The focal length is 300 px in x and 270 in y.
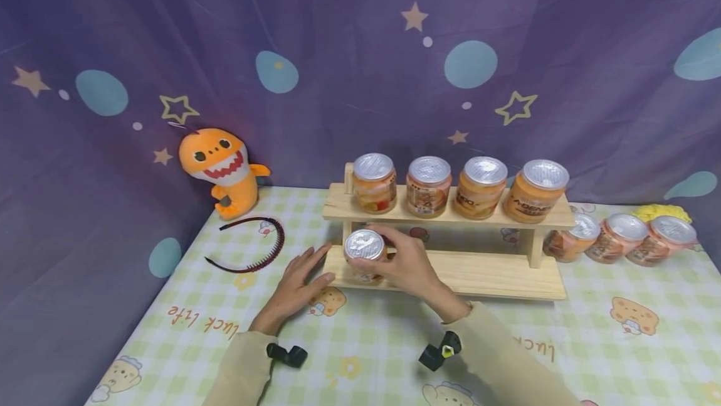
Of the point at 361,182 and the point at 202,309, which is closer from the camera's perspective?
the point at 361,182

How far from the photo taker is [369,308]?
51.5 centimetres

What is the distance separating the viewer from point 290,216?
673 millimetres

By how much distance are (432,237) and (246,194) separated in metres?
0.41

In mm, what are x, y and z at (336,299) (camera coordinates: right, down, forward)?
(-40, 188, 533)

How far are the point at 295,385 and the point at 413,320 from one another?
8.13 inches

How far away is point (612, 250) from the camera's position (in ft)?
1.58

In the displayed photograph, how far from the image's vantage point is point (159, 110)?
568 millimetres

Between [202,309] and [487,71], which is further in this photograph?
[202,309]

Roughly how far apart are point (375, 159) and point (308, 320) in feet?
1.05

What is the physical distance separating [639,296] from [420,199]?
0.42 metres

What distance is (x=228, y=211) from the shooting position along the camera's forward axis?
2.179 ft

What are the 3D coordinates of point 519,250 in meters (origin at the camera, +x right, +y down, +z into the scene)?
(0.301, 0.099, 0.542)

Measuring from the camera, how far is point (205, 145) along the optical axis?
58.7 centimetres

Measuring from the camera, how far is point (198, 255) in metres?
0.63

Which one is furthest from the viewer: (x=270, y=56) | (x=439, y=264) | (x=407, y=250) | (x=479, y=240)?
(x=479, y=240)

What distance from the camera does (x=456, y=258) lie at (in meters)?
0.51

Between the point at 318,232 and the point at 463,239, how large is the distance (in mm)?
298

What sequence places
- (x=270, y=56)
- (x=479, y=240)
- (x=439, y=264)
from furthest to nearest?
(x=479, y=240) → (x=439, y=264) → (x=270, y=56)

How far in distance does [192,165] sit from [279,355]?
16.08 inches

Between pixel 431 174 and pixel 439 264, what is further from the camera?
pixel 439 264

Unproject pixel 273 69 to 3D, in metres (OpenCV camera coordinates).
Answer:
(-0.132, -0.228, 0.470)

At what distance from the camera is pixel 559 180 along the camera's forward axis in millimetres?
374
